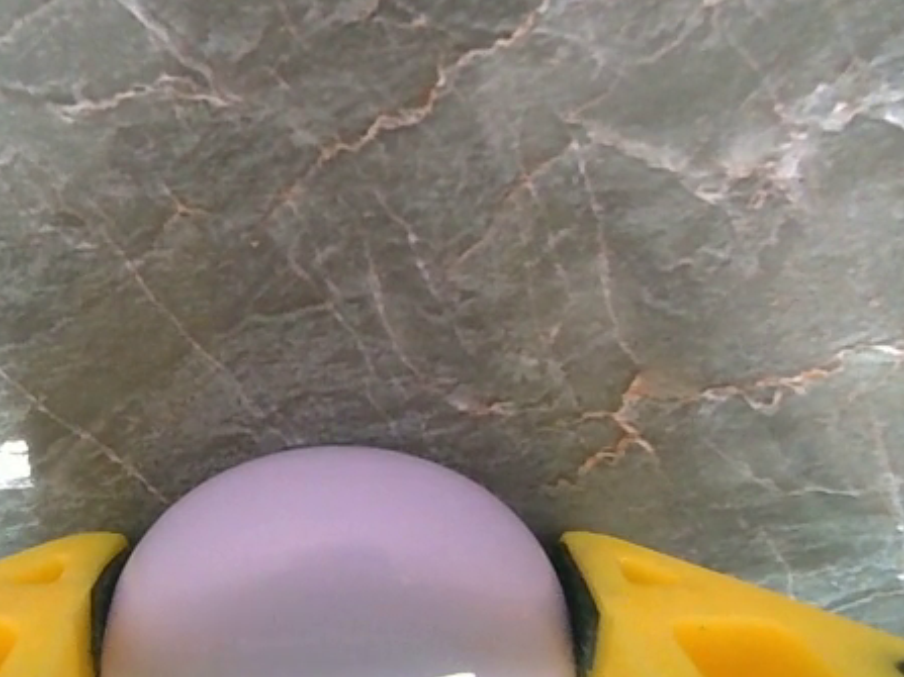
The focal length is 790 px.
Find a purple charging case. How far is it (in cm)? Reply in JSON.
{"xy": [338, 625], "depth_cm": 7.0}
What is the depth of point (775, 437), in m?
0.09
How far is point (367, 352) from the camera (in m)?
0.08
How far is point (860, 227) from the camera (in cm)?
7.6
